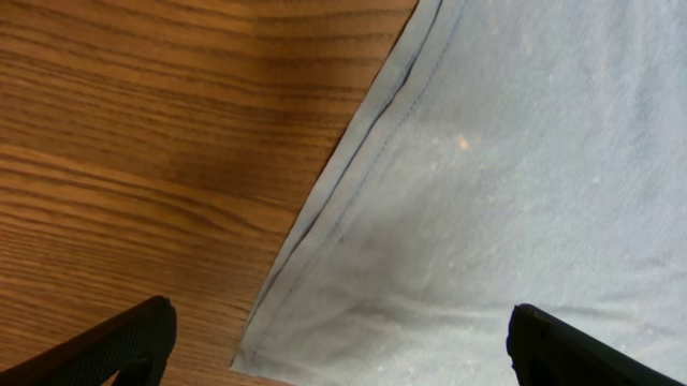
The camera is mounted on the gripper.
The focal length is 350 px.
> Checking: how far is the point at (x=250, y=87) from my camera right now? Reply in plain English.
The camera is 149 millimetres from the point at (x=250, y=87).
> Checking: how far is the point at (x=42, y=362) from my camera right now? Reply in plain English.
The camera is 60 millimetres from the point at (x=42, y=362).
> Checking: how far is the point at (x=234, y=76) from my camera right now? Reply in plain English.
The camera is 148 millimetres from the point at (x=234, y=76).
> Checking: how far is the point at (x=490, y=351) from my camera right now? Reply in plain English.
The camera is 176 millimetres from the point at (x=490, y=351).
> Checking: how far is the point at (x=119, y=105) from my camera right now? Reply in plain English.
The camera is 151 millimetres from the point at (x=119, y=105).
